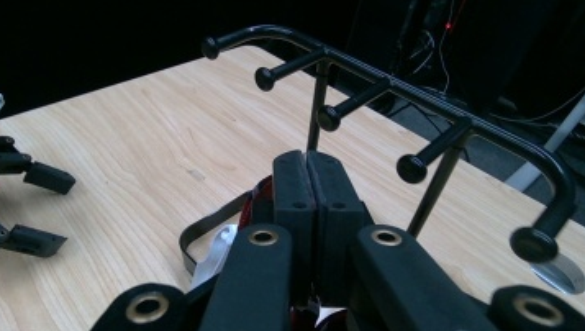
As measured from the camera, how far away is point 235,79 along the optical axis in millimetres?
553

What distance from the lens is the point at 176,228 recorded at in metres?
0.334

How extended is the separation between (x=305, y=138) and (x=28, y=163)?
29.9 cm

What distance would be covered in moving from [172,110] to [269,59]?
21.4 cm

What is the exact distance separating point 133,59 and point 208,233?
0.847 metres

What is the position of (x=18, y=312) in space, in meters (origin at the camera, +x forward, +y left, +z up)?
(0.259, 0.209, -0.112)

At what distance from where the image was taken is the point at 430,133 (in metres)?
1.645

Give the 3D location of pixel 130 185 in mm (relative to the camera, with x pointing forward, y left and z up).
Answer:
(367, 171, -22)

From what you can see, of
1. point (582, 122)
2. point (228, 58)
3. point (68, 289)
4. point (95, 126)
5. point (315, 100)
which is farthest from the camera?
point (582, 122)

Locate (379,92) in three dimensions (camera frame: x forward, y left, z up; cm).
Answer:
(18.4, -4.4, 3.7)

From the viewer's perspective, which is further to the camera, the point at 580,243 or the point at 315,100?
the point at 580,243

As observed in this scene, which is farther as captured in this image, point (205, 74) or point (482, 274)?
point (205, 74)

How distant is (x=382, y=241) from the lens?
0.072 m

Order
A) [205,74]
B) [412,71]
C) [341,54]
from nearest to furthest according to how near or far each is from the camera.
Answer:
[341,54]
[205,74]
[412,71]

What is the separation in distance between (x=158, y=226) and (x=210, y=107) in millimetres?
209

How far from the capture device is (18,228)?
267 mm

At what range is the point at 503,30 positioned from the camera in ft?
4.700

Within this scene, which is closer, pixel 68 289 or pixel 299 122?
pixel 68 289

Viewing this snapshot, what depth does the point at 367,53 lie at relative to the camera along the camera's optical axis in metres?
1.542

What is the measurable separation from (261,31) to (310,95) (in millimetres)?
318

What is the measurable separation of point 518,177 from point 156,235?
1.496 m

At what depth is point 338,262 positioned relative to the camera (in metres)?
0.082

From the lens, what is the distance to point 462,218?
0.384 m
